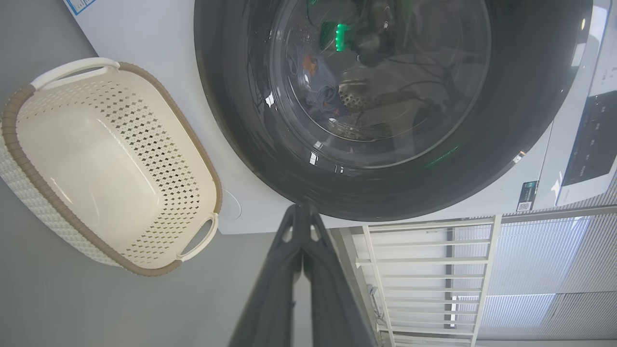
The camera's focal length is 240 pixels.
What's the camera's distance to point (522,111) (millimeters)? 277
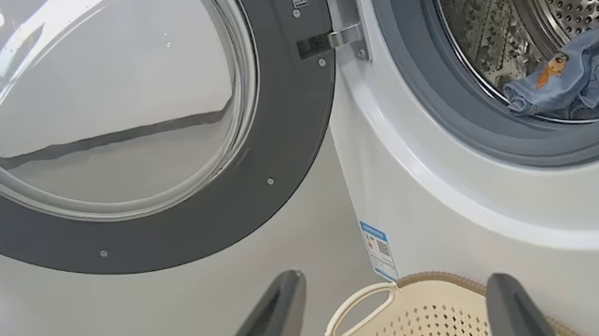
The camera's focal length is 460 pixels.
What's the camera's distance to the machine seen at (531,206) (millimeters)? 404
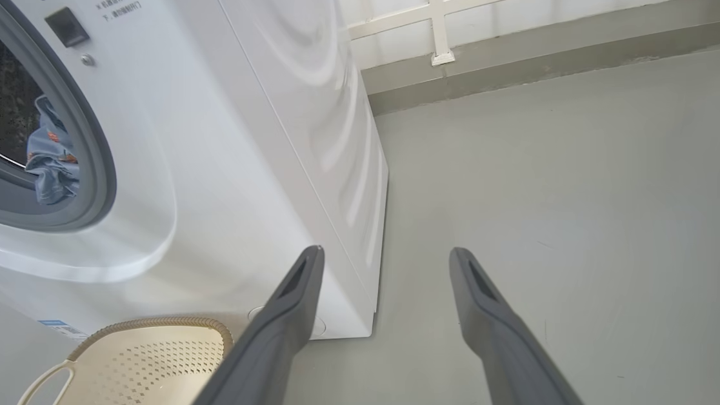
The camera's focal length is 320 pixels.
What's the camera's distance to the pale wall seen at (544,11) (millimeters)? 899
